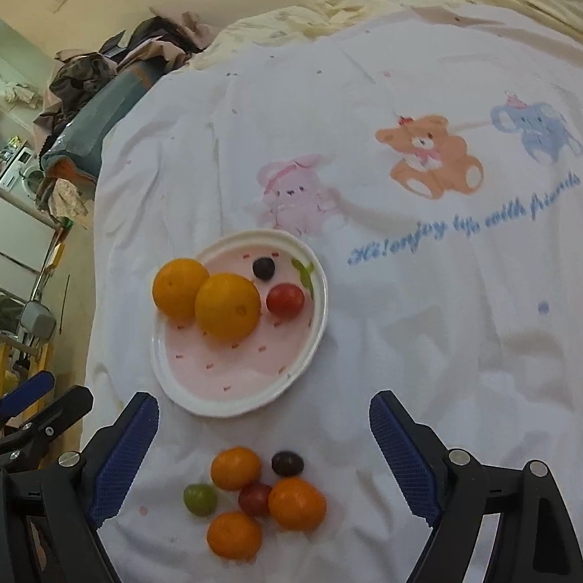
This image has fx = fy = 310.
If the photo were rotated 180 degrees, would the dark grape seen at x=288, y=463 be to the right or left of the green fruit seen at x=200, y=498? Left
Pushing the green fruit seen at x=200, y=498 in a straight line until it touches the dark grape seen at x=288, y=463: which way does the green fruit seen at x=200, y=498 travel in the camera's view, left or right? Right
